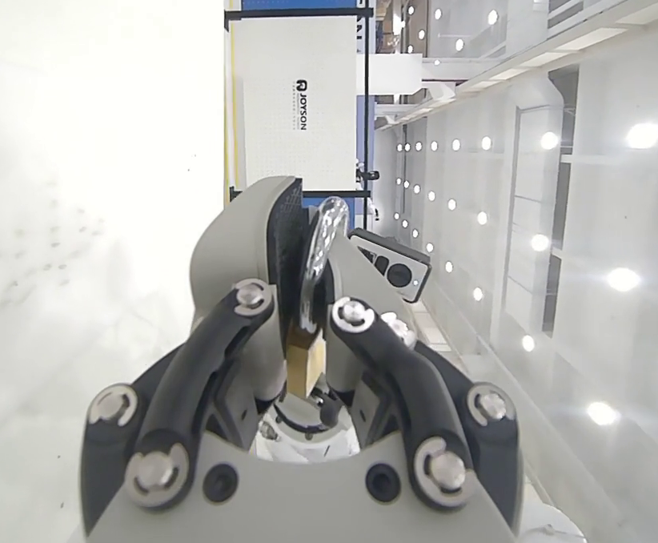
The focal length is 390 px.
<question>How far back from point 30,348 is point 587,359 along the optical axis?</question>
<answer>4.42 m</answer>
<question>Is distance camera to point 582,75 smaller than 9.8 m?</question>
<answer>yes</answer>
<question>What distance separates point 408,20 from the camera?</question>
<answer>6.35 m</answer>
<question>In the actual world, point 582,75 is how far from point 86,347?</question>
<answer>5.50 m</answer>
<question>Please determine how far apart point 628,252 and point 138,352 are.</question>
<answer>4.91 m</answer>
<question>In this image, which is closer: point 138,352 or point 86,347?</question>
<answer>point 86,347</answer>
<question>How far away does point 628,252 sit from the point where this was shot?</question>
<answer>4.01 m</answer>
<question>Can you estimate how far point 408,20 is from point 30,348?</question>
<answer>7.79 m</answer>
